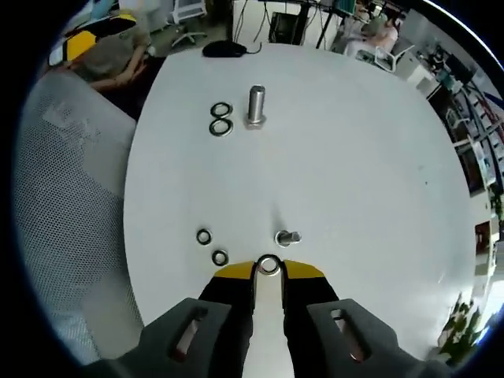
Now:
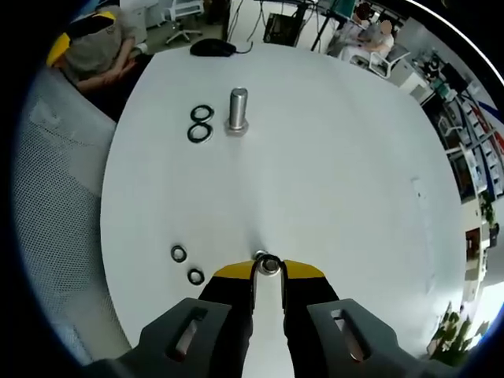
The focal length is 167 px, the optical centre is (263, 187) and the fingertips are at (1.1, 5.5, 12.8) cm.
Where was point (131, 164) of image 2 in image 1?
[155, 157]
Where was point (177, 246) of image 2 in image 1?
[203, 230]
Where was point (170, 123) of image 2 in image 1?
[190, 119]
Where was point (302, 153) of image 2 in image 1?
[316, 144]
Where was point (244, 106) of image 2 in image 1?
[262, 102]
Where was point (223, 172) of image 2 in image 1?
[244, 162]
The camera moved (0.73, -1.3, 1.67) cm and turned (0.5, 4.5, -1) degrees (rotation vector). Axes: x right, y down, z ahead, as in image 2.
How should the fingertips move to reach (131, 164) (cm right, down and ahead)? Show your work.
In image 1: (155, 157)
Lens distortion: too large to triangulate
Depth ≈ 17.2 cm
Right of the camera ≈ -17.8 cm
Down from the camera ≈ -3.2 cm
From the fingertips = (right, down, depth) - fingertips = (-17.8, -3.2, 17.2) - (1.1, 5.5, 12.8) = (-18.9, -8.7, 4.4) cm
Would closing now pinch that exact spot? no
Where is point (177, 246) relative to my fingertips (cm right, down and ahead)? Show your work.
In image 1: (203, 230)
Lens distortion: too large to triangulate
Depth ≈ 15.3 cm
Right of the camera ≈ -9.1 cm
Down from the camera ≈ 6.3 cm
From the fingertips = (right, down, depth) - fingertips = (-9.1, 6.3, 15.3) - (1.1, 5.5, 12.8) = (-10.2, 0.8, 2.5) cm
Would closing now pinch that exact spot? no
